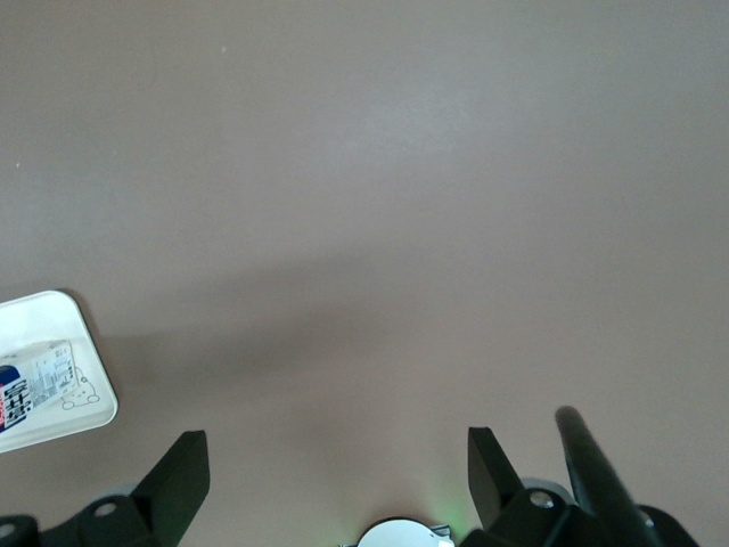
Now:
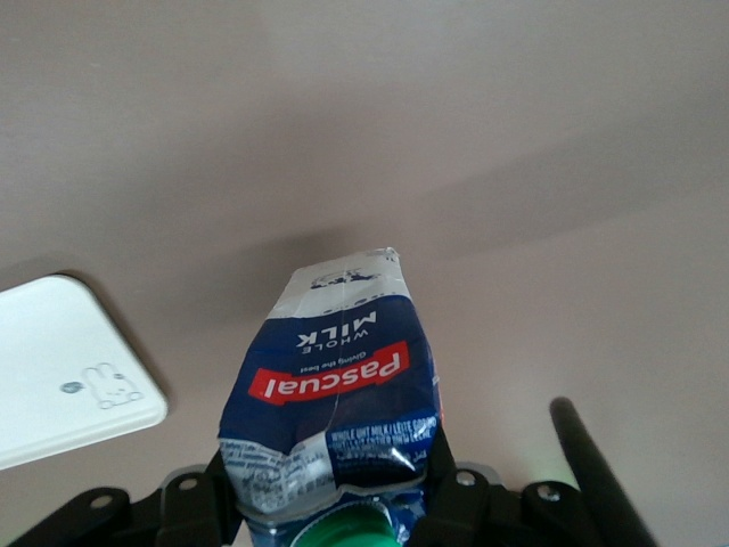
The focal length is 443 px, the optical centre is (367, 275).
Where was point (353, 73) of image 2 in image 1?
[279, 171]
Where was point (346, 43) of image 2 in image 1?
[275, 153]
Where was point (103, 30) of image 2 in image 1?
[126, 135]
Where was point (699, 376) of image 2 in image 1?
[544, 413]
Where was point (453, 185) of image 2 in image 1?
[344, 247]
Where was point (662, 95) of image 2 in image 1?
[478, 197]
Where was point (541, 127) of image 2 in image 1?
[401, 212]
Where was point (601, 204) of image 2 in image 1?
[448, 267]
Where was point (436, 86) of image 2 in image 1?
[332, 182]
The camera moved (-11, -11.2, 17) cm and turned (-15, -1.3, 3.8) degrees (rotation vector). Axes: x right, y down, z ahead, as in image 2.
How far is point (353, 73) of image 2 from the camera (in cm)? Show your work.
Match in image 1: (279, 171)
Lens distortion: small
With the camera's turn undone = (279, 171) rotated by (15, 1.3, -3.8) degrees = (270, 45)
Shift in x = 270 - 353 = -83 px
Pixels from centre = 270 - 367 = -97 px
Depth = (focal length * move right - pixels from centre * move ahead) / shift = (443 * (-11) - (-97) * 17) / (-83) = (-4873 - (-1649)) / (-83) = -3224 / (-83) = 38.8 cm
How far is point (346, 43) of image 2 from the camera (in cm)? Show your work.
Match in image 1: (275, 153)
Lens distortion: small
With the camera's turn undone = (275, 153) rotated by (15, 1.3, -3.8) degrees = (263, 23)
Shift in x = 263 - 346 = -83 px
Pixels from centre = 263 - 367 = -104 px
Depth = (focal length * move right - pixels from centre * move ahead) / shift = (443 * (-11) - (-104) * 17) / (-83) = (-4873 - (-1768)) / (-83) = -3105 / (-83) = 37.4 cm
